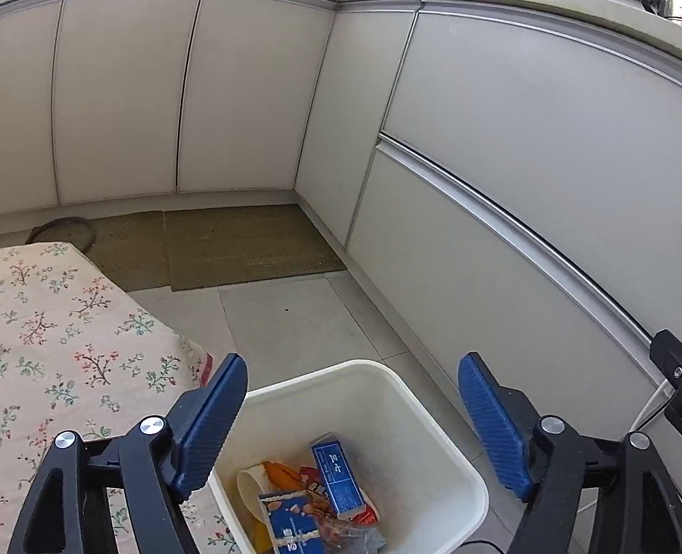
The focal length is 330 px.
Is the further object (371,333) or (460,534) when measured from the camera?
(371,333)

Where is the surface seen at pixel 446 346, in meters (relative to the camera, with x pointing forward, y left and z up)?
(0.601, -0.200, -0.132)

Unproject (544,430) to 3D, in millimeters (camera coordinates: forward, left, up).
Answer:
(70, -54, -41)

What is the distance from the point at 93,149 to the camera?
27.58 inches

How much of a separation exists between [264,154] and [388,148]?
0.485 metres

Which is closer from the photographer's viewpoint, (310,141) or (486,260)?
(486,260)

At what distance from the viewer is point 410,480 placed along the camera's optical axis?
13.65 inches

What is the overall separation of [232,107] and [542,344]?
954 millimetres

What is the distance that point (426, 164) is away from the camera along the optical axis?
0.584m

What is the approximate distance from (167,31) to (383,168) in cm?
69.1

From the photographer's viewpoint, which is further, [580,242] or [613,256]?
[580,242]

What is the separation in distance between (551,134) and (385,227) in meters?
0.417

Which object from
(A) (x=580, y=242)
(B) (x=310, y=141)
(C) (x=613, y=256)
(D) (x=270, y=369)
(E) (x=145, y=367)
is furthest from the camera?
(B) (x=310, y=141)

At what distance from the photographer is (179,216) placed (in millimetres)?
969

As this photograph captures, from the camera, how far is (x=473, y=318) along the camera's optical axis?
536 millimetres

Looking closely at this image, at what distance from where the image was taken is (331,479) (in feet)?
1.237

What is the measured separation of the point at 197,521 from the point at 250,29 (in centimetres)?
102.4

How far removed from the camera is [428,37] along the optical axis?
514 mm

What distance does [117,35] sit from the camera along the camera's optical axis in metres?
0.538

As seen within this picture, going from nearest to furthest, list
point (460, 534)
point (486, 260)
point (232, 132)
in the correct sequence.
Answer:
point (460, 534)
point (486, 260)
point (232, 132)

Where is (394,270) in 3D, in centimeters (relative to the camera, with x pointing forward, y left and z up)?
(71.2, -11.5, 1.3)

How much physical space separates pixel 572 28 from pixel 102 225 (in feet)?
3.994

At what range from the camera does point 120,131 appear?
0.718m
